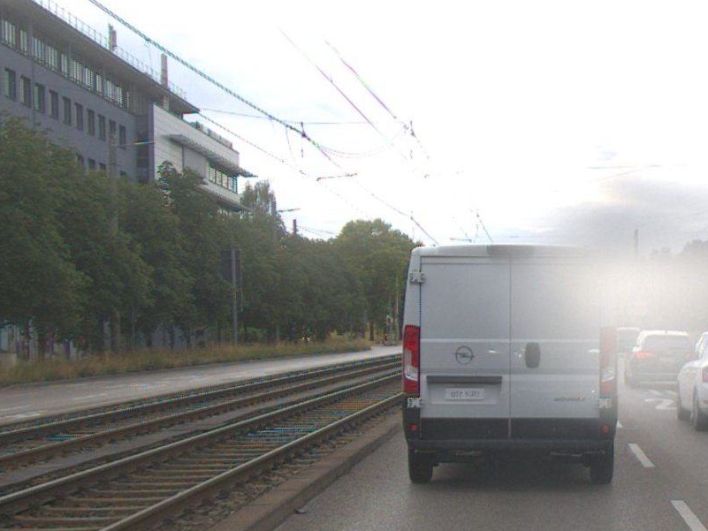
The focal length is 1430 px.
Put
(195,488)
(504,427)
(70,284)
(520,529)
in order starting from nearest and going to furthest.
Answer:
(520,529)
(504,427)
(195,488)
(70,284)

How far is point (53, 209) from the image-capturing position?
58.8 m

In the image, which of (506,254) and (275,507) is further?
(506,254)

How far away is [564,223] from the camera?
1257 cm

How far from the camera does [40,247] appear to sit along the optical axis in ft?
191

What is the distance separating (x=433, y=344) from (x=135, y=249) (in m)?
62.7

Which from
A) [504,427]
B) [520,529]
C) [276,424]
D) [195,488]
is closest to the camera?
[520,529]

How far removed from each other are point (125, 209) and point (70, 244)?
3606mm

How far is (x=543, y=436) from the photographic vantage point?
40.8ft

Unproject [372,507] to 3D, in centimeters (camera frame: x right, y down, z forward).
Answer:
(15, 196, 1215)

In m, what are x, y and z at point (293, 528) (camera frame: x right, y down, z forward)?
(-0.44, 1.88, 10.80)

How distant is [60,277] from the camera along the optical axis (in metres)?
59.5

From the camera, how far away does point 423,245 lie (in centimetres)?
1266

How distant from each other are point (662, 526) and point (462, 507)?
75.2 inches

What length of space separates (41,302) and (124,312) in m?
9.81

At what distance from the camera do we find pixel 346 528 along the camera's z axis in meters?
10.7

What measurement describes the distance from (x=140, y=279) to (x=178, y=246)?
1402 cm

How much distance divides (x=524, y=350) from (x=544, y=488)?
4.82 feet

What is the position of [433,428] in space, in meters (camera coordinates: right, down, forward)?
(0.70, 1.36, 12.50)

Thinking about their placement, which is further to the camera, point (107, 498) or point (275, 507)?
point (107, 498)

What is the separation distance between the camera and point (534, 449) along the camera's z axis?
1238cm

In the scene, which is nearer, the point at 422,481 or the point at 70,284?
the point at 422,481

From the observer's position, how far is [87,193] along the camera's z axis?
224 feet
